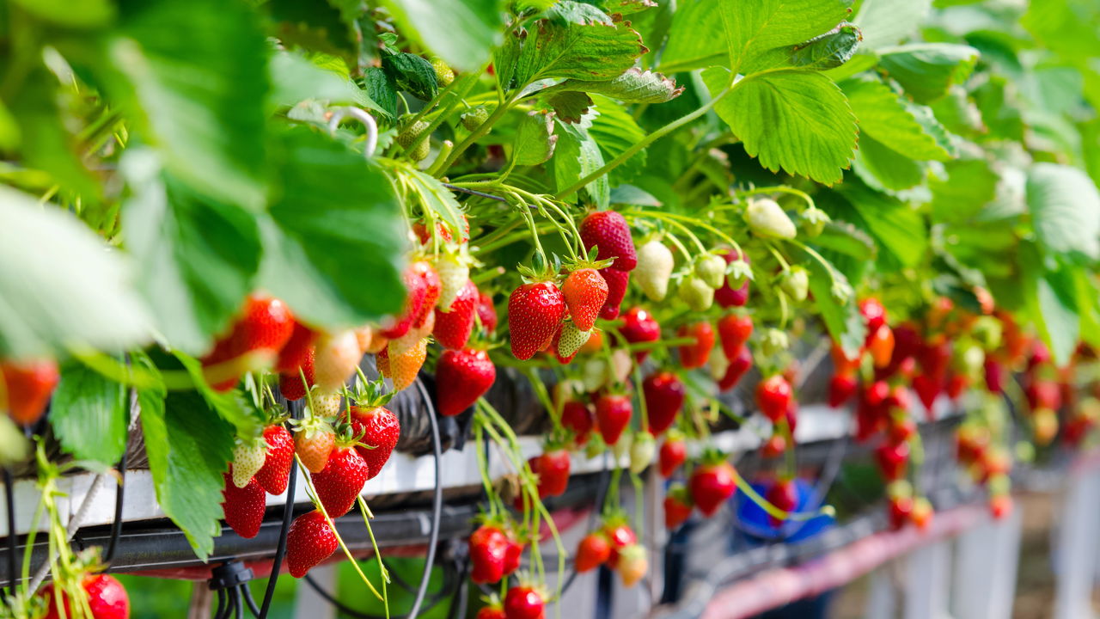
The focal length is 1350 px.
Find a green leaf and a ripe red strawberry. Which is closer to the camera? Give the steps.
Green leaf: at (187, 254), depth ≈ 44.7 cm
Ripe red strawberry: at (534, 317), depth ≈ 64.9 cm
Comparison: 44.7 < 64.9
Closer: green leaf
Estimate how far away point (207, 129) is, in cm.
42.3
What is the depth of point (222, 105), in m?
0.426
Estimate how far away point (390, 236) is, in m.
0.464
